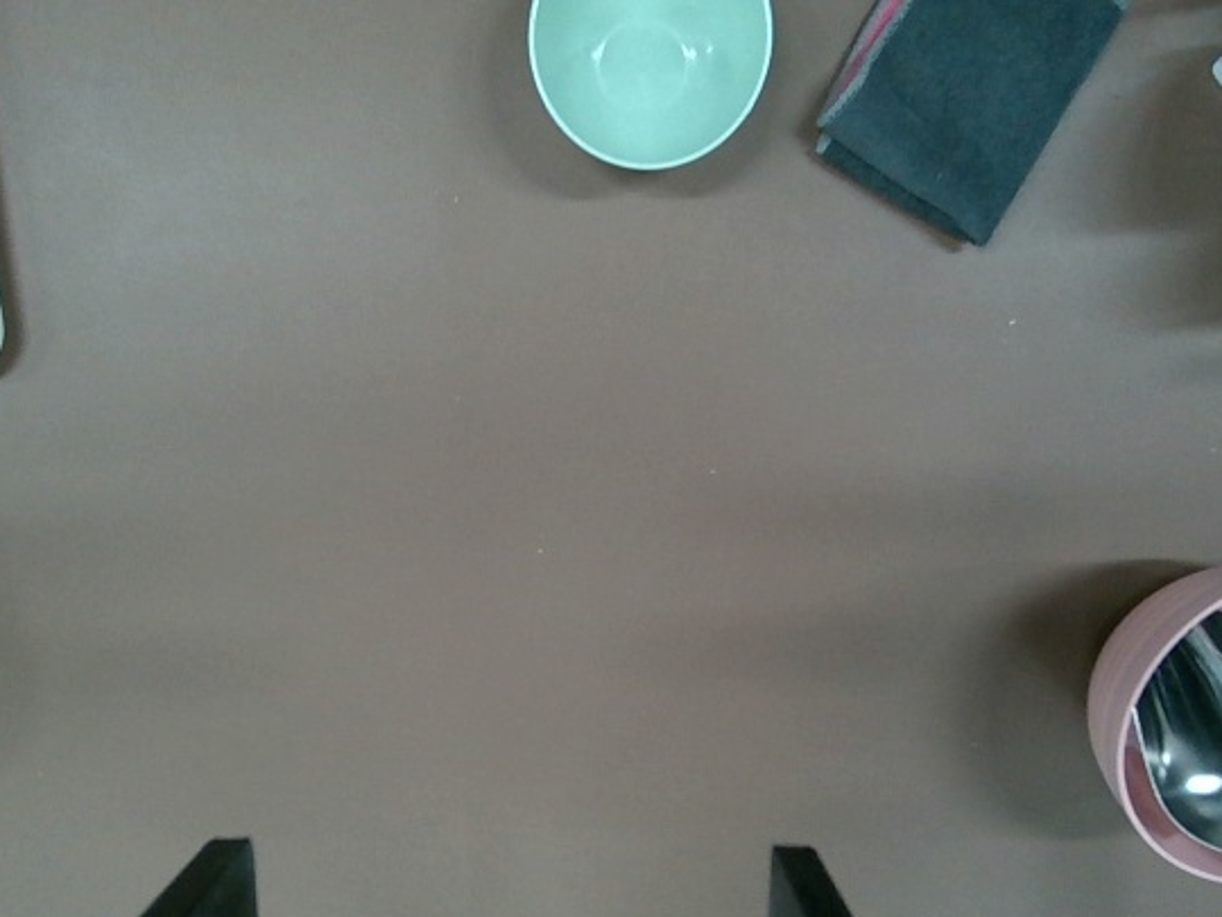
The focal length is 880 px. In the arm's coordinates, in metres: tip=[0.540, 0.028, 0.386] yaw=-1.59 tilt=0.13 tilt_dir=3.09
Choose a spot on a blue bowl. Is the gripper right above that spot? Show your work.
Blue bowl: at (646, 80)
Where the gripper would land: (556, 491)
Offset right in the image ≈ 0.055 m
Offset up in the image ≈ 0.230 m
Image right, in the arm's axes = (cos(yaw), sin(yaw)) = (cos(-1.59), sin(-1.59)) = (-0.019, -1.000)
Image up, in the arm's axes = (-sin(yaw), cos(yaw)) = (1.000, -0.019)
Move = offset right * image right + offset up * image up = 0.055 * (-0.019, -1.000) + 0.230 * (1.000, -0.019) = (0.229, -0.059) m
New position = tip + move = (0.540, 0.028) + (0.229, -0.059) = (0.769, -0.031) m
Length of the move = sqrt(0.229^2 + (-0.059)^2) = 0.236 m
Lined up (within 0.02 m)? 0.236 >= 0.02, so no
